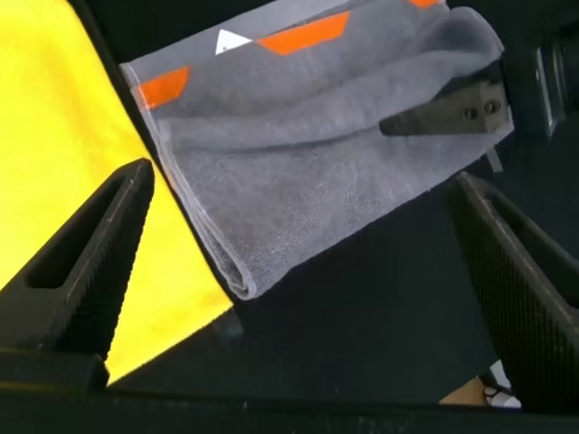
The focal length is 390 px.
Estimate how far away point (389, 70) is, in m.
0.34
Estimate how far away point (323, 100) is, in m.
0.32
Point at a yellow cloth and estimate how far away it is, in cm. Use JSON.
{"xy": [7, 133], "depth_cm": 24.9}
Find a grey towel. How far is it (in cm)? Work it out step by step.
Pixel: (288, 174)
Edges: (295, 53), (392, 208)
Span in the image = √((392 − 295)² + (208 − 53)²) = 183 px
Physical span ≈ 15.5 cm
Depth = focal length × physical span / span in the image = 390 × 15.5 / 183 = 33.0 cm
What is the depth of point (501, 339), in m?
0.09
